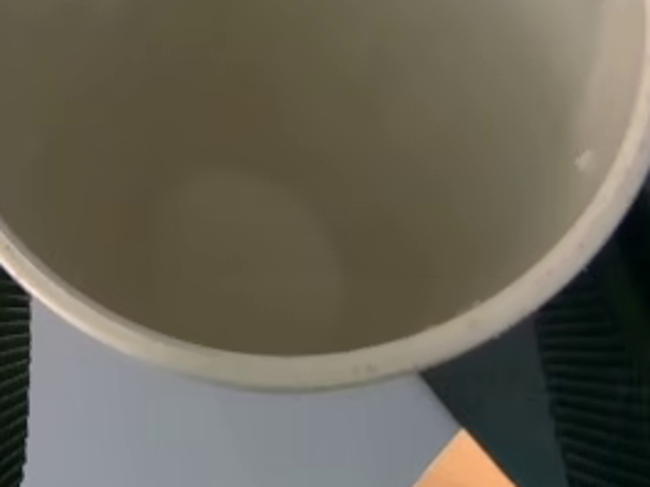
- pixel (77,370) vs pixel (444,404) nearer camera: pixel (77,370)
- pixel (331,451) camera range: 34.6 cm
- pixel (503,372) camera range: 33.8 cm
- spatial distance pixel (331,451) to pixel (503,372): 7.7 cm
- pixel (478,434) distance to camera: 36.4 cm
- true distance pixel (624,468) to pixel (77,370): 25.5 cm
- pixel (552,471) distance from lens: 34.7 cm
